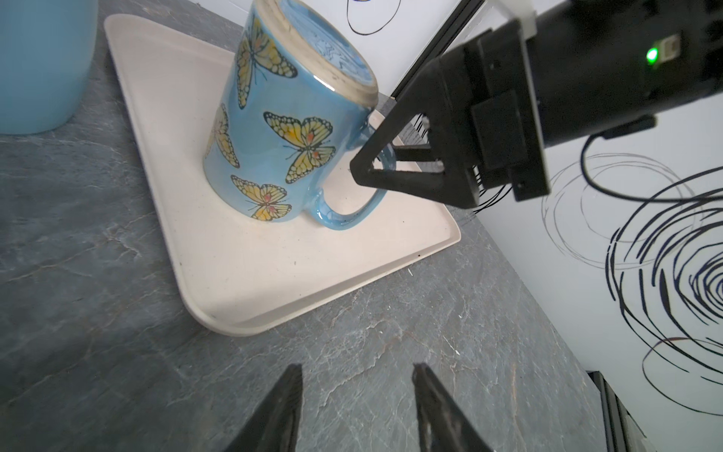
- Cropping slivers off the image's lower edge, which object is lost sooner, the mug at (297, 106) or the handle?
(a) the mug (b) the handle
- b
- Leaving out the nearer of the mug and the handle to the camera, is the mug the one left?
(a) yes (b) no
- b
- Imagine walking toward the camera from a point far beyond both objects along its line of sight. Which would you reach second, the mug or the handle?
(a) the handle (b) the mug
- b
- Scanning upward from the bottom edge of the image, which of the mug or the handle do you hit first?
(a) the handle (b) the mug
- a
